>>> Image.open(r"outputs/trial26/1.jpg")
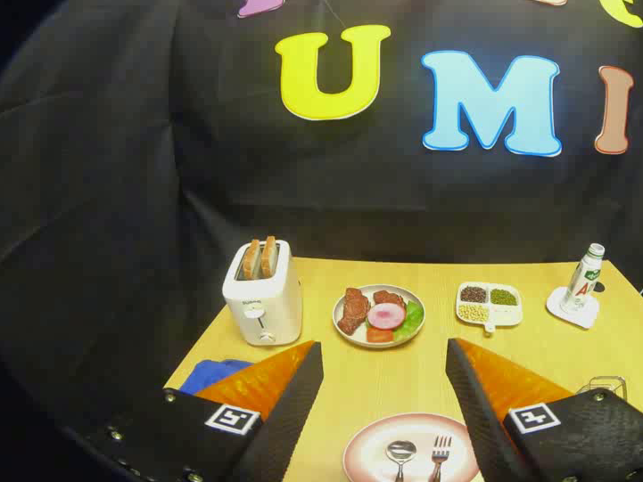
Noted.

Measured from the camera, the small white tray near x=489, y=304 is 0.559 meters away.
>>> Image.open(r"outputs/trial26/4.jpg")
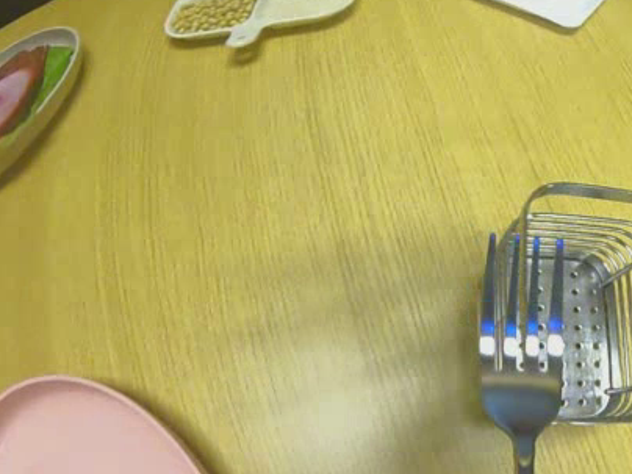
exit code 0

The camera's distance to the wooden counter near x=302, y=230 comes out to 0.298 meters.
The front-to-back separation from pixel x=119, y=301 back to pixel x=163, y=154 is 0.046 meters.
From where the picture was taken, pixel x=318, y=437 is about 0.243 meters away.
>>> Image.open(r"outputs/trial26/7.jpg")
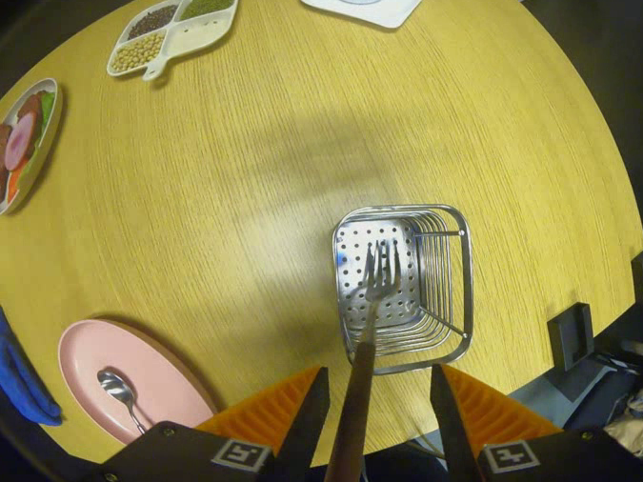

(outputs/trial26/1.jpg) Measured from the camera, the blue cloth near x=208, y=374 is 0.434 meters away.
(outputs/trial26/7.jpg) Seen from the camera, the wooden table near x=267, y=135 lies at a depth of 0.259 meters.
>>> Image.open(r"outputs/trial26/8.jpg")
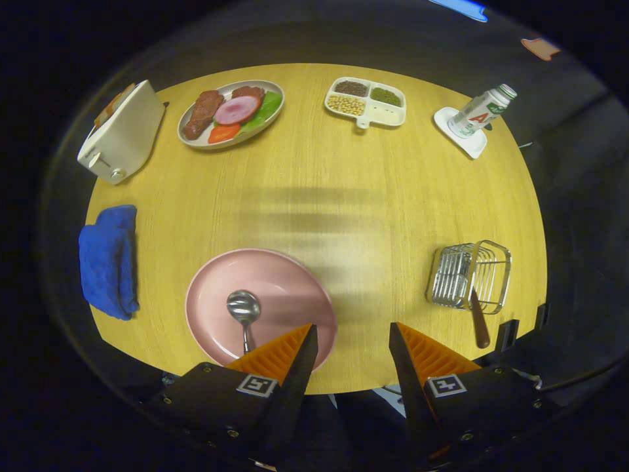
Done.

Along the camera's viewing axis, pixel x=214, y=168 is 0.295 meters out.
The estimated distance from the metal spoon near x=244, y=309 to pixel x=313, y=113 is 0.378 meters.
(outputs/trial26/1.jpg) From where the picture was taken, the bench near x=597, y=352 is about 0.342 meters away.
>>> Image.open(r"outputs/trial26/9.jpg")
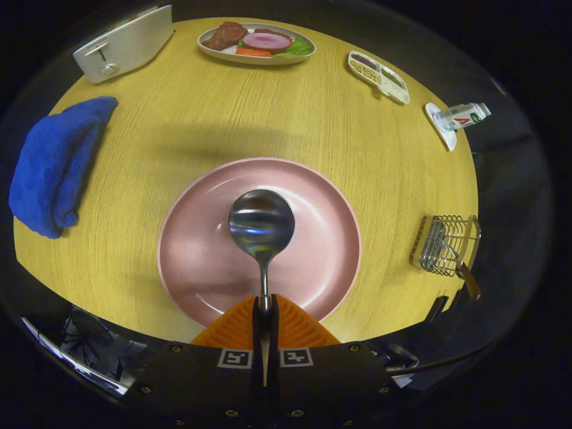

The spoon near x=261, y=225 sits 0.131 meters from the camera.
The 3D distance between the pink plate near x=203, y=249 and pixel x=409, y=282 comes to 0.330 meters.
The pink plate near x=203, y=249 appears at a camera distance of 0.172 meters.
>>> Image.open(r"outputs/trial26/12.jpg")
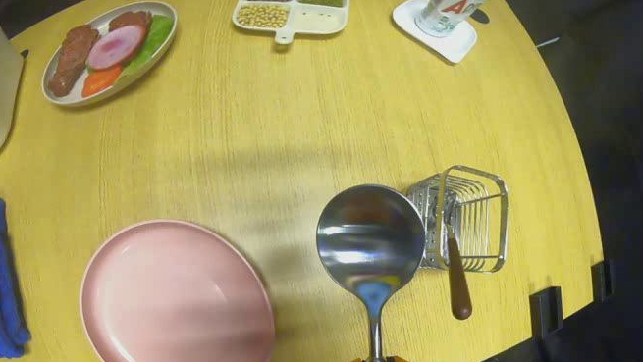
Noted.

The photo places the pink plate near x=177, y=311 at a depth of 0.266 meters.
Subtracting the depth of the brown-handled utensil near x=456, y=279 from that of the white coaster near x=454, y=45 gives 0.242 meters.
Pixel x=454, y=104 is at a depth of 0.414 meters.
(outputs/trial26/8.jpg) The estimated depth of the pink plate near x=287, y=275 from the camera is 0.257 meters.
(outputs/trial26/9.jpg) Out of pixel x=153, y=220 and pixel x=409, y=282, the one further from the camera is pixel x=409, y=282.
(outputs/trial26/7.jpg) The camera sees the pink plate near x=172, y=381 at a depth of 0.237 meters.
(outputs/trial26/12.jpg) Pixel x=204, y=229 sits 0.274 meters from the camera.
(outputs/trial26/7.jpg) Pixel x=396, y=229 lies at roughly 0.246 meters from the camera.
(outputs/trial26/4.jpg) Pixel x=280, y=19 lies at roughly 0.376 meters from the camera.
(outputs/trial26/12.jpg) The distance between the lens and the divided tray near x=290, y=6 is 0.394 meters.
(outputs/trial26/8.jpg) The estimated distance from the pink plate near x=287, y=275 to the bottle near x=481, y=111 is 0.481 meters.
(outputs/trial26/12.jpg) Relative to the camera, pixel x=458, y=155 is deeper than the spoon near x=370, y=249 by 0.266 meters.
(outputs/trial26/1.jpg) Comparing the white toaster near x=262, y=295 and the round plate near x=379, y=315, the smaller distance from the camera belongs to the white toaster.
